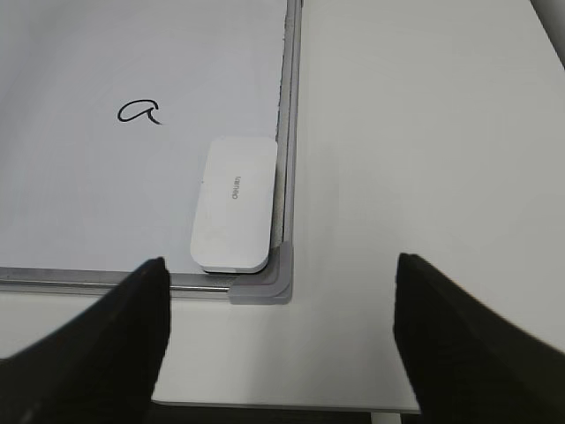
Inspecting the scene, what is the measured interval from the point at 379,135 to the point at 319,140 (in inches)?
2.50

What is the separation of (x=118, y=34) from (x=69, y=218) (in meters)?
0.28

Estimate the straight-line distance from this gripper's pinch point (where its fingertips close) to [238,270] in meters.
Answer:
0.23

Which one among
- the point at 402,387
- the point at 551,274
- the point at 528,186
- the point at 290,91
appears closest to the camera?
the point at 402,387

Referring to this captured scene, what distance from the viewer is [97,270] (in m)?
0.37

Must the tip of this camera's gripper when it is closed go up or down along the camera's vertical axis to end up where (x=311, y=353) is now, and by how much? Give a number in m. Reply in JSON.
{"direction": "down", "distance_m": 0.095}

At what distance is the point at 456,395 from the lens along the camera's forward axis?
0.275 ft

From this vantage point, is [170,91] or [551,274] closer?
[551,274]

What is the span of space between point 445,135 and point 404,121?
0.144ft

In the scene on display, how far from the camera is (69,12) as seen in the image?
1.926 ft

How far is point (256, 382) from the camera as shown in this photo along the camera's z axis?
32.3 cm

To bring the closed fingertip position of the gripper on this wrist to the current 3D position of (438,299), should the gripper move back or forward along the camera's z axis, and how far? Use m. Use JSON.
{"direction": "back", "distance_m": 0.029}

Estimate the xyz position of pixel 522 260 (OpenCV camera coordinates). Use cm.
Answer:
(20.2, 5.5, 37.1)

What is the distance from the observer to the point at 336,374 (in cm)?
32.4

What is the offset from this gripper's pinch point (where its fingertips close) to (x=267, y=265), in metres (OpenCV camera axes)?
(-0.013, 0.033, 0.241)

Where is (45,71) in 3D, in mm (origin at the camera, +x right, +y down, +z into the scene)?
(-285, -149, 521)

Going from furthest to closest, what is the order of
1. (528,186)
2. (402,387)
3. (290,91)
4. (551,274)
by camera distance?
(290,91) > (528,186) > (551,274) > (402,387)

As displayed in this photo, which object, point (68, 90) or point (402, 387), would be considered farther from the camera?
point (68, 90)

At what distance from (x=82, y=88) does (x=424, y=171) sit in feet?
1.28

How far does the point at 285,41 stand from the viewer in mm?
541

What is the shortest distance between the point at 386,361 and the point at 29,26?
0.59 metres

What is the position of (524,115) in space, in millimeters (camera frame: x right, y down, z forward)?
(256, -86, 466)

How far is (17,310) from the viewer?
359 mm

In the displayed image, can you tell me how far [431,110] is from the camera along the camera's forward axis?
47.4cm

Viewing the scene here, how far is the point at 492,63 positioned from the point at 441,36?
71 millimetres

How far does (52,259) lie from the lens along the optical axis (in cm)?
37.9

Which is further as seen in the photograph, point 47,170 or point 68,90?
point 68,90
